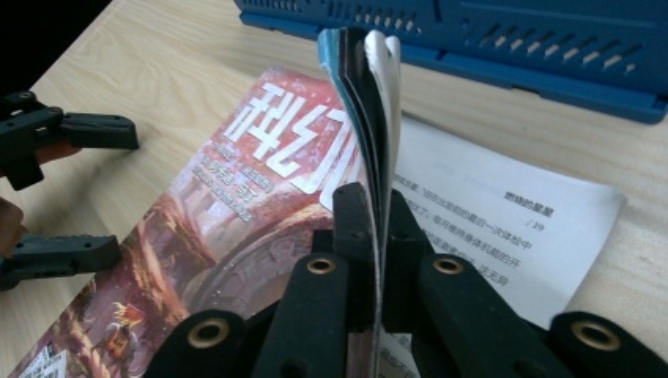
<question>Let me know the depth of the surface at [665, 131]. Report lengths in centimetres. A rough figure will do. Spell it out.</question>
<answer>twelve centimetres</answer>
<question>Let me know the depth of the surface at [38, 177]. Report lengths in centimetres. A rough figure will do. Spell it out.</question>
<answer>twenty-three centimetres</answer>
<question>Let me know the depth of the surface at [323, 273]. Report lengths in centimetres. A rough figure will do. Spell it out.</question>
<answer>seven centimetres</answer>
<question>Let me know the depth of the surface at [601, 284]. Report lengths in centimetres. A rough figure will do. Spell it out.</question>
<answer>ten centimetres</answer>
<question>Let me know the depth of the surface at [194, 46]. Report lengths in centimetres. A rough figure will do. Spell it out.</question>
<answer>twenty-seven centimetres</answer>
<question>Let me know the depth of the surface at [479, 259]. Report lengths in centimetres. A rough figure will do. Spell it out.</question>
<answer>twelve centimetres</answer>
